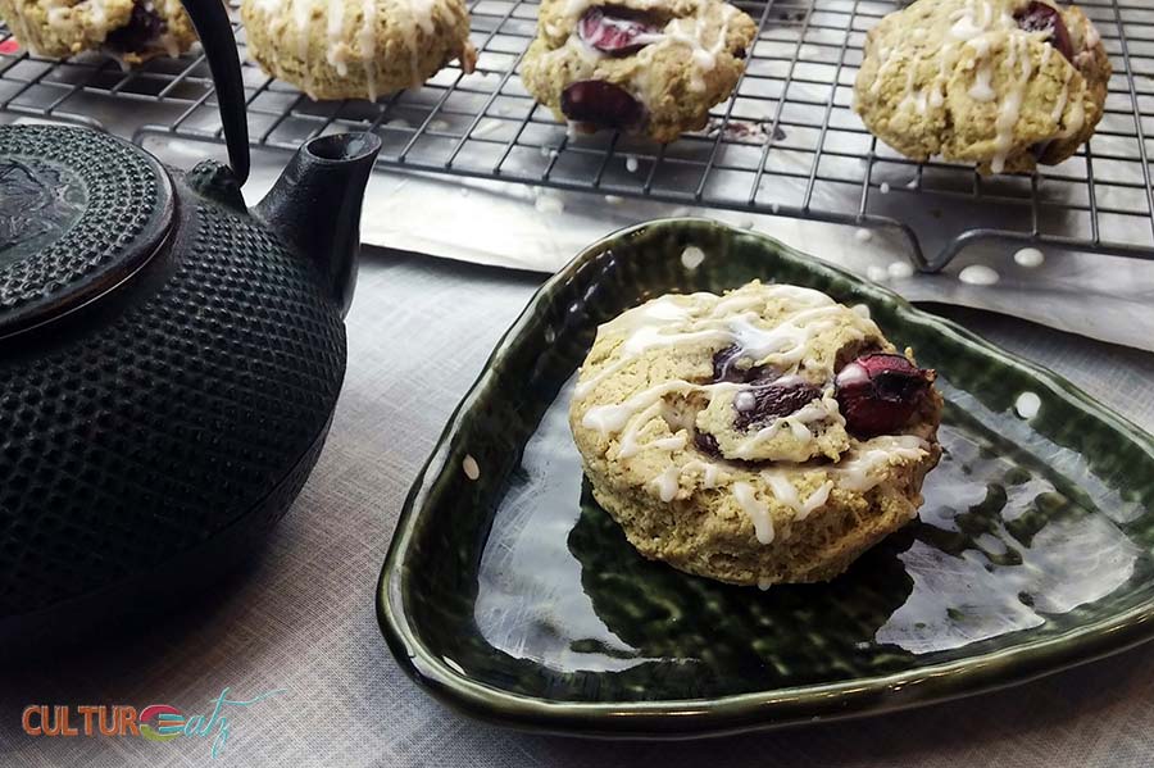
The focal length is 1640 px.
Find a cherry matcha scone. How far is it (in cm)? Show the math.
Location: (754, 434)
Edges: (569, 410), (939, 454)
Span in pixels = sqrt((939 - 569)^2 + (454 - 410)^2) = 373 px
Real span: about 7.6 cm
Distance = focal length * real span / span in pixels = 1640 * 7.6 / 373 = 33.4 cm
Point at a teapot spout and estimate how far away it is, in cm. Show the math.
Location: (325, 205)
Edges: (328, 136), (341, 314)
Span in pixels = sqrt((341 - 328)^2 + (314 - 136)^2) = 178 px
Real span: about 3.8 cm
Distance = focal length * real span / span in pixels = 1640 * 3.8 / 178 = 35.0 cm
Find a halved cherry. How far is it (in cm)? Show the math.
Location: (880, 392)
Edges: (841, 412), (932, 371)
Span in pixels = sqrt((932 - 841)^2 + (412 - 371)^2) = 100 px
Real span: about 2.1 cm
Distance = focal length * real span / span in pixels = 1640 * 2.1 / 100 = 34.4 cm
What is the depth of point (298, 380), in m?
0.326
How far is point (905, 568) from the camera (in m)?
0.337
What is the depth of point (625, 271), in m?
0.401
